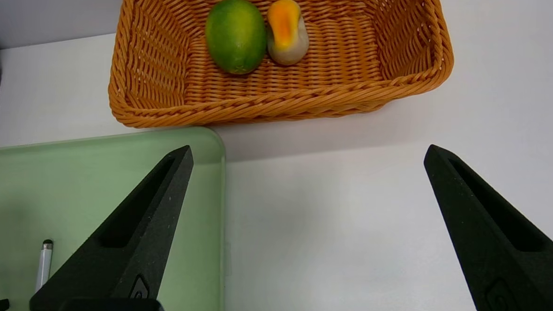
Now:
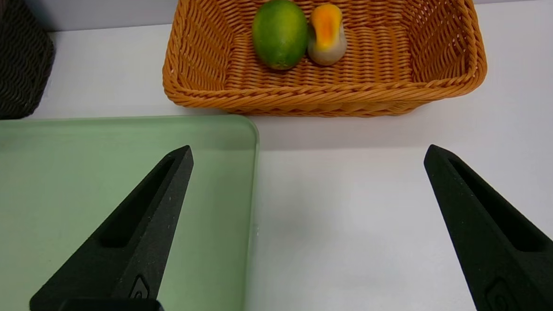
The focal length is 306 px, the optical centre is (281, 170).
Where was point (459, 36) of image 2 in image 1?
[423, 25]
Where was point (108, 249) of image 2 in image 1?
on the gripper
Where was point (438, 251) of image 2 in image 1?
[419, 254]
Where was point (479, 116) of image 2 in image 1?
[453, 105]
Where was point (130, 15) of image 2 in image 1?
[78, 26]
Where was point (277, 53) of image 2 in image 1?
[233, 58]
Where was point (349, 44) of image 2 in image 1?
[312, 40]
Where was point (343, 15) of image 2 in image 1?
[303, 9]
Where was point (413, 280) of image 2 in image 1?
[395, 288]
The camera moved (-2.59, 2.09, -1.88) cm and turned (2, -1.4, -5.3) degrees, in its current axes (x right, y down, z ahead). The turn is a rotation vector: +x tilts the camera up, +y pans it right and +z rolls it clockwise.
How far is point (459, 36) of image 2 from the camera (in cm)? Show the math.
Match in image 1: (423, 25)
Lens distortion: small
Corrected for the turn = (423, 25) rotated by (-2, 1.4, 5.3) degrees = (442, 50)
Parallax in x = 442 - 459 = -17 px
Pixels from centre = 442 - 281 = 161 px
Depth = (focal length * move right - pixels from centre * move ahead) / parallax = (306 * (-2.59) - 161 * (-1.88)) / (-17) = (-792.54 - (-302.68)) / (-17) = -489.86 / (-17) = 28.8 cm
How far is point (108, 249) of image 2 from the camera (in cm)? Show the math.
Match in image 1: it moves with the camera, so can't triangulate
Estimated depth ~ 7.6 cm
